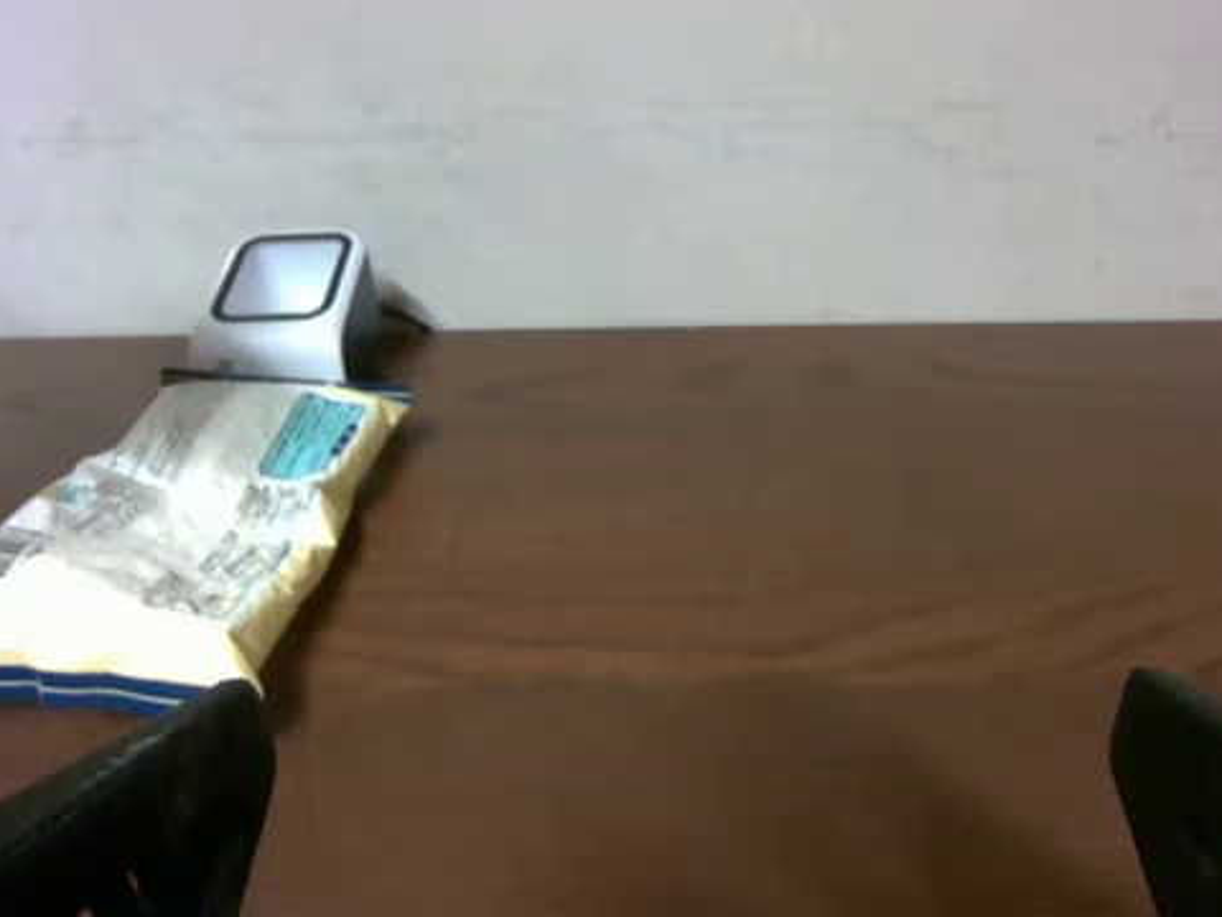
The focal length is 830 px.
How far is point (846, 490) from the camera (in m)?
0.418
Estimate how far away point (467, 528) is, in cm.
40.0
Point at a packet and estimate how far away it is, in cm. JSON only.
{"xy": [118, 602], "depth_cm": 28.8}
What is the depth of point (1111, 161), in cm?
53.6
